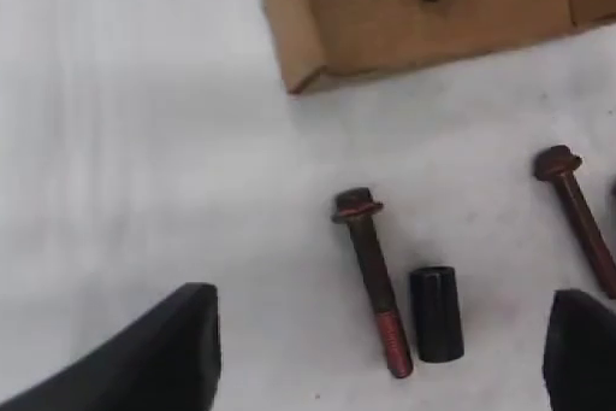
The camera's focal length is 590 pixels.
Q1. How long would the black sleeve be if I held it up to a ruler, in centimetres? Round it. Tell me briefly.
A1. It's 4 cm long.

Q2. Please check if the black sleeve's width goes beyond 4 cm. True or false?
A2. false

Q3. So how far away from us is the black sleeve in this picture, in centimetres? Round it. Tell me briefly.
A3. Maybe 22 cm.

